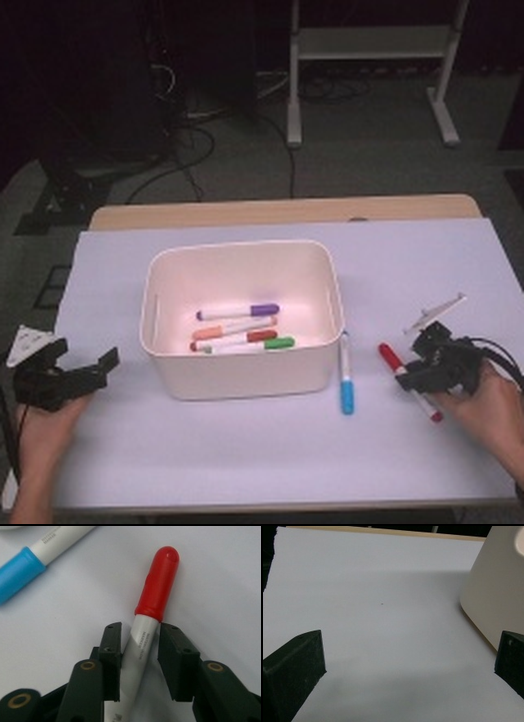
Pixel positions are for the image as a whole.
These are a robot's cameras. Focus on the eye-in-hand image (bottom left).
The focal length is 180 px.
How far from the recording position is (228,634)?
0.113 metres

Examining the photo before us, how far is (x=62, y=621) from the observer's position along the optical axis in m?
0.115

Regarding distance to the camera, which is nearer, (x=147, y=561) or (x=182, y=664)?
(x=182, y=664)

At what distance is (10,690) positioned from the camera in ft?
0.357

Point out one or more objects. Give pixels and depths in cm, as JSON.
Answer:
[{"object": "red-capped marker", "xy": [152, 602], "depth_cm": 10.8}]

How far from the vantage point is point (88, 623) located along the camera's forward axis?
0.114 meters

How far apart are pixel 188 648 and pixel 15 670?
0.350 feet

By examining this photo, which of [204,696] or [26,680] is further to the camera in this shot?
[26,680]

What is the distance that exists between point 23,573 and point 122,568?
64mm

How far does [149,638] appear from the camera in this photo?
0.093m

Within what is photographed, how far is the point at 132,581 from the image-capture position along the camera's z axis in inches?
4.71

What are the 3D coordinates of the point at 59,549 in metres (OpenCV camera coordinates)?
(-0.047, -0.049, 0.114)

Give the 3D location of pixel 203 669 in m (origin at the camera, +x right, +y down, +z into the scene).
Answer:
(0.026, 0.016, 0.065)

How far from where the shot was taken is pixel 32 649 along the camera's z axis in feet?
0.368

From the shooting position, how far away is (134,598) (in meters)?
0.118

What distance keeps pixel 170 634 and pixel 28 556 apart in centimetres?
9.8

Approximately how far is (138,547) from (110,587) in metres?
0.034
